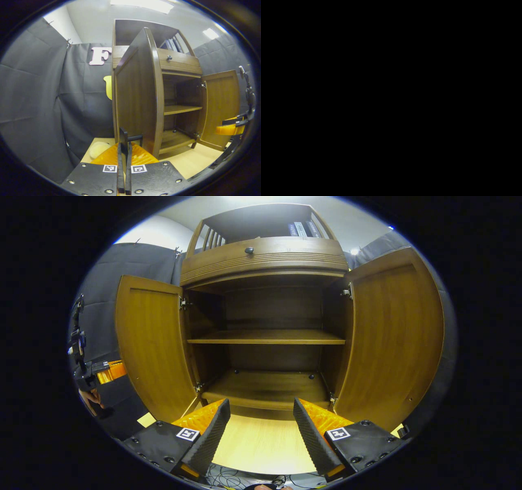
What's the depth to point <73, 101> in cm?
About 75.9 centimetres.
Can you tell how far point <156, 39> is from the camera in cm?
About 59.6 centimetres.
Find which of point <129, 31> and point <97, 119> lies farther from the camera.
Point <97, 119>.
Estimate the camera's range to point <69, 61>. Give it in cm.
About 75.9 centimetres.
